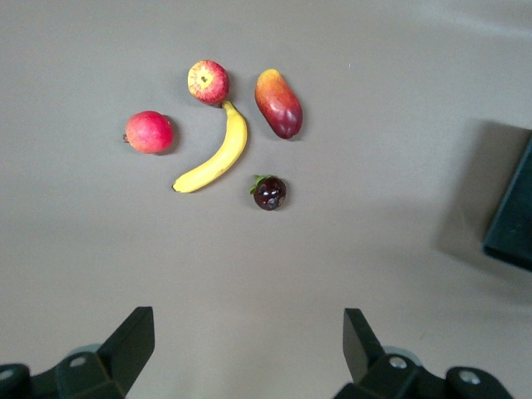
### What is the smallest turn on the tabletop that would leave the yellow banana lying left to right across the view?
~58°

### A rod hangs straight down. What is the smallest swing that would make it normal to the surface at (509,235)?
~2°

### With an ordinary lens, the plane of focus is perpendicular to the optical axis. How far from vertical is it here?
~82°

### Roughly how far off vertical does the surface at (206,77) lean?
~86°

